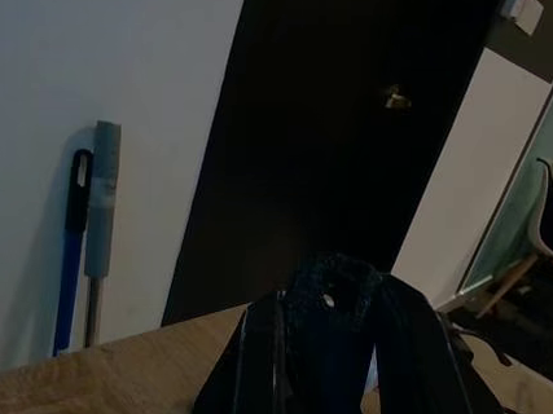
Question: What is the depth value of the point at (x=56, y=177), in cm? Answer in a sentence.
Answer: The depth of the point at (x=56, y=177) is 64.0 cm.

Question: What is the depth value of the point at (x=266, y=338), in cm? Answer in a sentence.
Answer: The depth of the point at (x=266, y=338) is 8.6 cm.

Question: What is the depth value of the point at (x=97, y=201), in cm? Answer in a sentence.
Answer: The depth of the point at (x=97, y=201) is 64.2 cm.

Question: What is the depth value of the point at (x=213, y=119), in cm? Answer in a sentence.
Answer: The depth of the point at (x=213, y=119) is 78.3 cm.

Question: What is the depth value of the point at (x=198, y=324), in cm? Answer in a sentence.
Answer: The depth of the point at (x=198, y=324) is 38.5 cm.

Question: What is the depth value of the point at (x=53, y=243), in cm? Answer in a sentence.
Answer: The depth of the point at (x=53, y=243) is 67.3 cm.

